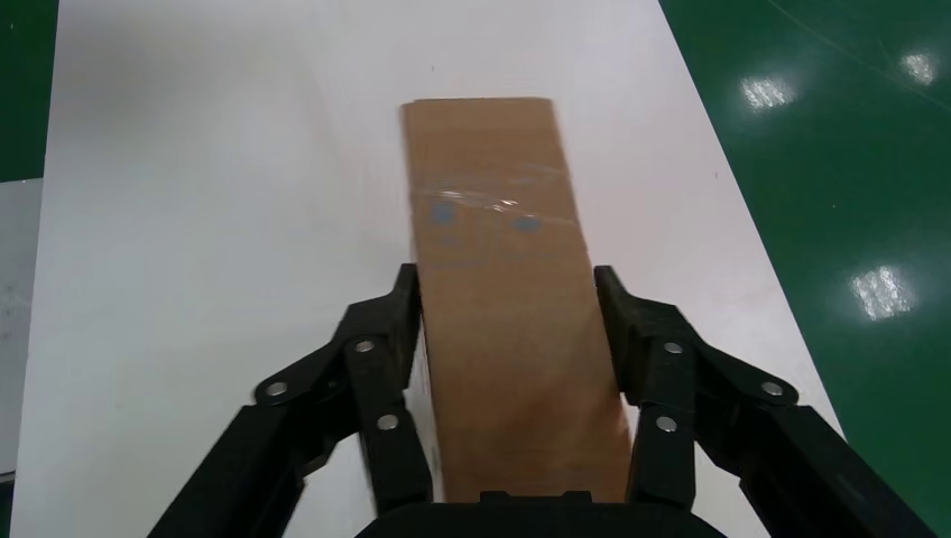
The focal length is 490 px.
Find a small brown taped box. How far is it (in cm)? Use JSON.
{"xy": [504, 389], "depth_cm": 13.5}
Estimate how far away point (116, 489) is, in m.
0.334
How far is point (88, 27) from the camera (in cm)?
45.3
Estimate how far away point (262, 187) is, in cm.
41.3
